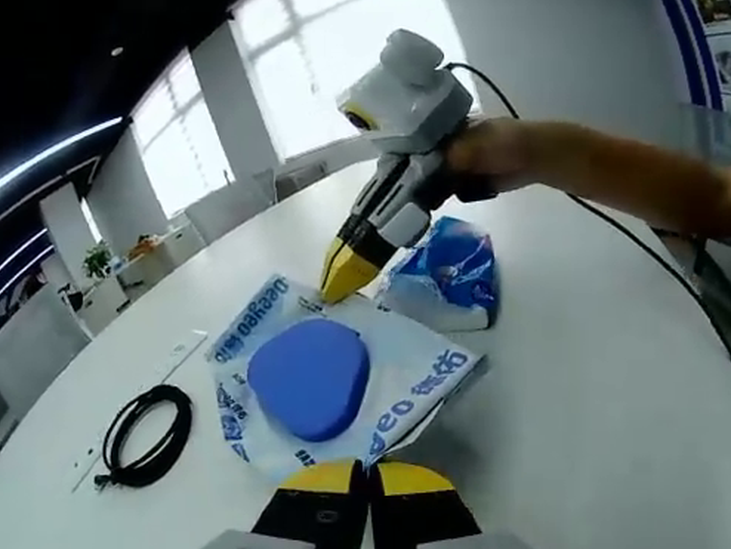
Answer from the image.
Relative to the camera, point (323, 105) sits at a depth of 2.22m.
A string stretched from point (591, 164) to point (170, 255) would measure 3.33m.
The depth of point (435, 314) is 0.25m.
Relative to the camera, point (284, 110) sits at a depth of 2.37m.
